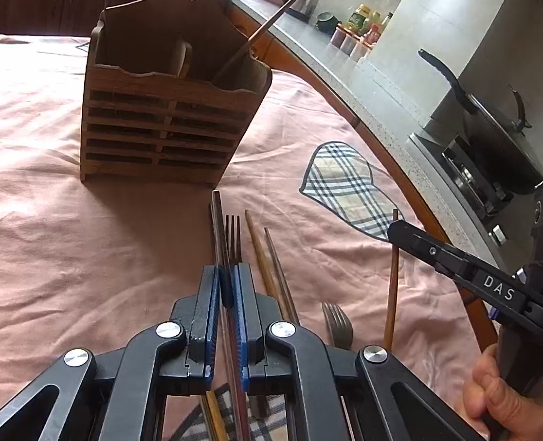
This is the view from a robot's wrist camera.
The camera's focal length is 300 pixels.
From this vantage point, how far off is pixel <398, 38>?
About 80.7 cm

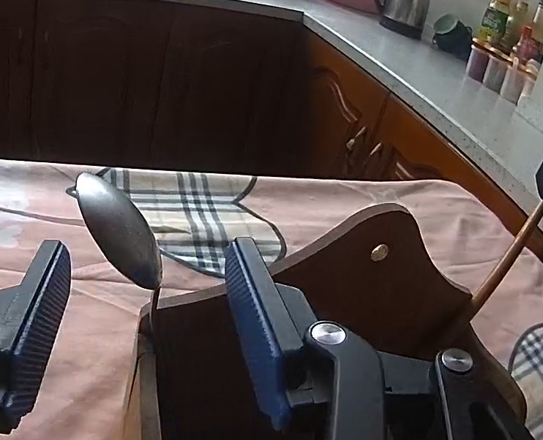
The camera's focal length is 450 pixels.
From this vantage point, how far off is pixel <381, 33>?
About 119.5 cm

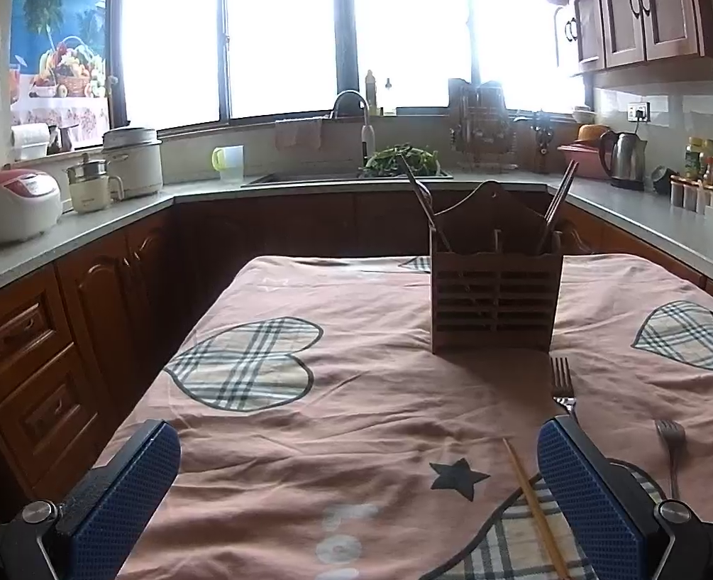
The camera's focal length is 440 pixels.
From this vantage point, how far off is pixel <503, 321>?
About 46.4 cm

